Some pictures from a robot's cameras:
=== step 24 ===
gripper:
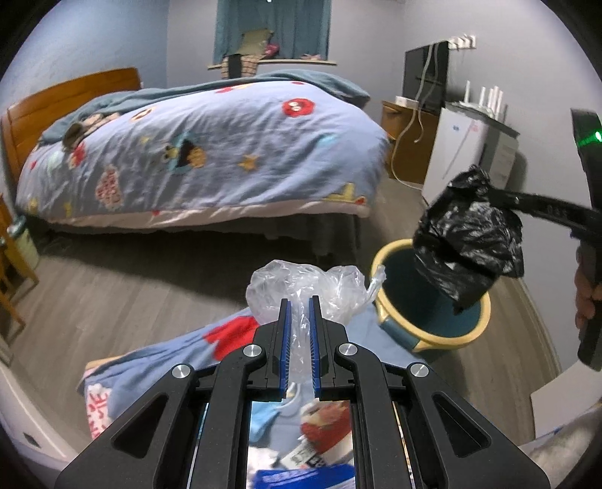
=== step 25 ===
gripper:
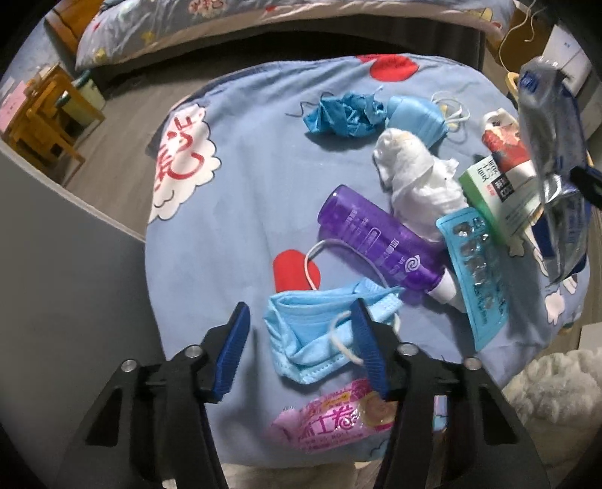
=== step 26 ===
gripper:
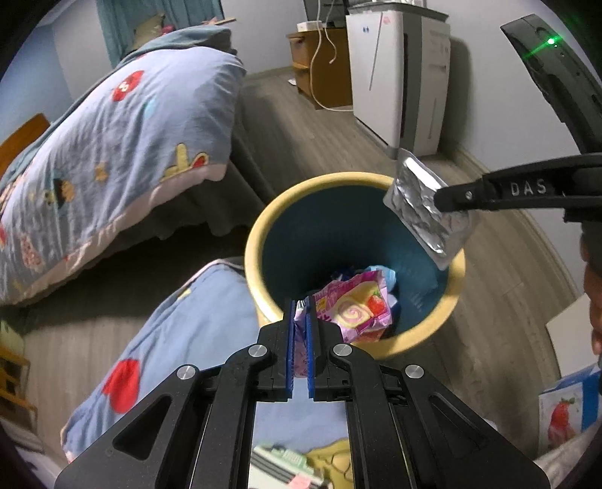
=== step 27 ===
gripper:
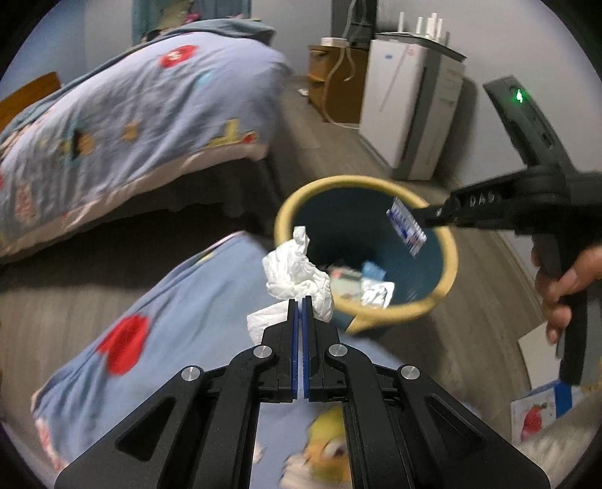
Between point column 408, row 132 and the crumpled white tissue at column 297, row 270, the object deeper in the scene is point column 408, row 132.
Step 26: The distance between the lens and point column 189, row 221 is 47 cm.
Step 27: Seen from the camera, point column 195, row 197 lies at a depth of 48 cm.
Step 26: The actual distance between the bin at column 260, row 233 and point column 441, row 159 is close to 86 cm.
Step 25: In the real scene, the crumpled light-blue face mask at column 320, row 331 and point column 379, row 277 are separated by 6 cm, point to point.
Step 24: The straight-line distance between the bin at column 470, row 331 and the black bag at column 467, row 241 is 23 cm.
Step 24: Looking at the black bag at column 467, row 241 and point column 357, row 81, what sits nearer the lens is the black bag at column 467, row 241.
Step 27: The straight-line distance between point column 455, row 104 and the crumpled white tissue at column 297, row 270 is 95 cm.
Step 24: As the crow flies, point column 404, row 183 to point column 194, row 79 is 297 cm.
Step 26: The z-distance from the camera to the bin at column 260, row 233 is 29 cm.
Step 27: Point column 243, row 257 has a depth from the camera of 30 cm.
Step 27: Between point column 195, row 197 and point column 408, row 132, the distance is 74 cm.
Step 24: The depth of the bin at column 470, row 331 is 30 cm.
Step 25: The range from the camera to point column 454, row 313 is 14 cm.
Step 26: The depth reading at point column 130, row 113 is 25 cm.
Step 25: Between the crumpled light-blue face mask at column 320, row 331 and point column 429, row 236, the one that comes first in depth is the crumpled light-blue face mask at column 320, row 331.
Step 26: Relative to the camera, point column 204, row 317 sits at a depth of 25 cm.
